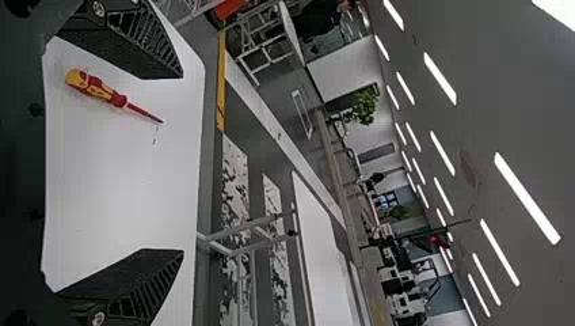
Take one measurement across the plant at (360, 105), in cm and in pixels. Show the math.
Real size ~ 88.9 cm
Edges: (357, 121), (363, 92)
Size in the image = sqrt((363 - 357)**2 + (121 - 92)**2) = 30 px
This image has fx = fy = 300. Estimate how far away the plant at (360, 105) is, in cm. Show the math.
Distance = focal length * real size / size in the image = 300 * 88.9 / 30 = 889.0 cm
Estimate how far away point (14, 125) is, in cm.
7.8
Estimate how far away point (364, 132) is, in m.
9.82
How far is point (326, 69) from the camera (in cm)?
890.0
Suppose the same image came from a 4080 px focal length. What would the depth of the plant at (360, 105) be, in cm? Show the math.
Distance = focal length * real size / size in the image = 4080 * 88.9 / 30 = 12090.4 cm
